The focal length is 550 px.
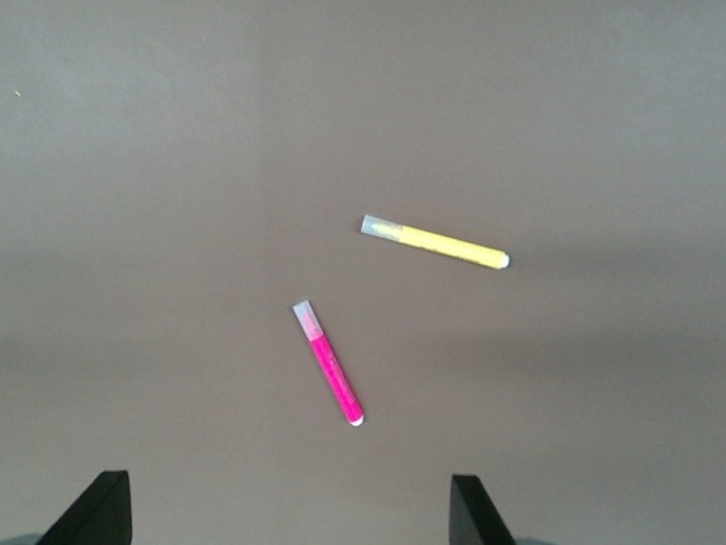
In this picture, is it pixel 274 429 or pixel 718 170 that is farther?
pixel 274 429

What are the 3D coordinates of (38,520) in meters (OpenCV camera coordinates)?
(-0.357, 0.273, 0.566)

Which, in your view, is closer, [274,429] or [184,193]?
[184,193]

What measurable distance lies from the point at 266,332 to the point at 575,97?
33.6 centimetres

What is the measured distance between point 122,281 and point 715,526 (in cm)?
63.2

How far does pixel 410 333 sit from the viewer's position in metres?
0.51

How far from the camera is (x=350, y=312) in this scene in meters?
0.50

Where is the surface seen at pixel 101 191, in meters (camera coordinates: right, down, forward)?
(-0.236, -0.073, 0.479)

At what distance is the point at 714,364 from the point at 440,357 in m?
0.25

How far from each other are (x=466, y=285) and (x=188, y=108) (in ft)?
0.95

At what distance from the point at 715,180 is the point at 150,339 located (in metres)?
0.52

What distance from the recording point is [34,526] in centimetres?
56.8

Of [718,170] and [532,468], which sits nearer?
[718,170]

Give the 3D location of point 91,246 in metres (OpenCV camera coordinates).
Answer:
(-0.252, -0.024, 0.491)

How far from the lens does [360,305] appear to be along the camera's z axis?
0.50 m

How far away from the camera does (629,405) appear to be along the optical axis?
0.52 metres

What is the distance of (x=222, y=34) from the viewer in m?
0.45

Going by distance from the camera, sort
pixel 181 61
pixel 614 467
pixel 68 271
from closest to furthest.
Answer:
pixel 181 61 < pixel 68 271 < pixel 614 467

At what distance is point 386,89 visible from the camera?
45.8 cm

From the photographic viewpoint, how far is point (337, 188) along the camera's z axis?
1.567 ft

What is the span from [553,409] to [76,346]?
467 mm

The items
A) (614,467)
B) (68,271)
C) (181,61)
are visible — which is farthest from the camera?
(614,467)

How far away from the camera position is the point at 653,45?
0.45 meters
